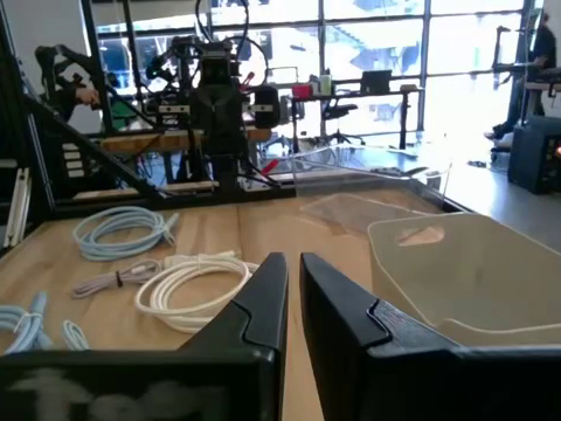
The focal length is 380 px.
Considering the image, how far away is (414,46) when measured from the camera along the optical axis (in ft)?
13.82

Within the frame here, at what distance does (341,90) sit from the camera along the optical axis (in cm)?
431.8

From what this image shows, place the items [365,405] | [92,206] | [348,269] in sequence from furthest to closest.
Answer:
[92,206] → [348,269] → [365,405]

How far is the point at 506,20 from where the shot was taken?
4.08 metres

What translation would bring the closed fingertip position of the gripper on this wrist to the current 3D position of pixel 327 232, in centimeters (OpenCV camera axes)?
(6.8, 1.5, 49.2)

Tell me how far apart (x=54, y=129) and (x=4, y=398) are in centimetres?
76.5

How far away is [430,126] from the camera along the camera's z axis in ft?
14.70

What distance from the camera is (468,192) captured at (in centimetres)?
326.4

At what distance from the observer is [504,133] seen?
4007 millimetres

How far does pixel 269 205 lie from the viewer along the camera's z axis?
2.432 ft

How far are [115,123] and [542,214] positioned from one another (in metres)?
2.90

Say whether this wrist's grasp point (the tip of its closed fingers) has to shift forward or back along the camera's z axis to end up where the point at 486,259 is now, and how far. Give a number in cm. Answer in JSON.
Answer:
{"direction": "forward", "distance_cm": 31.3}

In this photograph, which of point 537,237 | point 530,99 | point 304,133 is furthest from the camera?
point 304,133

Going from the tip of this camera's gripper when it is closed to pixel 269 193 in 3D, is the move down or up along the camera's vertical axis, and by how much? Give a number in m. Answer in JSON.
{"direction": "up", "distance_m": 0.053}

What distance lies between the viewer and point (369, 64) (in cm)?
426.6

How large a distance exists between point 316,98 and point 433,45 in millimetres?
1400

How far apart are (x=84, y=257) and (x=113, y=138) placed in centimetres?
136.3

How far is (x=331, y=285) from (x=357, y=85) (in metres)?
4.55

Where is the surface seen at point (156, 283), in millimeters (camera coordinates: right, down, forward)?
(-157, 92, 474)

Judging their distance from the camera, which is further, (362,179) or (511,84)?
(511,84)

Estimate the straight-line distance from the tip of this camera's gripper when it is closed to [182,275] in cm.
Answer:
40.4

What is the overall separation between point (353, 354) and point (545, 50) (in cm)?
459.8

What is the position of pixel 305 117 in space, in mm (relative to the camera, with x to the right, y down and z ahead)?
(287, -1076, 4429)

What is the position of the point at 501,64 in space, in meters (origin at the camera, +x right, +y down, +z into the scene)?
(2.216, -1.458, 3.874)

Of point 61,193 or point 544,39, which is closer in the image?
point 61,193

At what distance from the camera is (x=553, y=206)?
9.407 ft

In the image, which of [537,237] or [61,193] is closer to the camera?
[61,193]
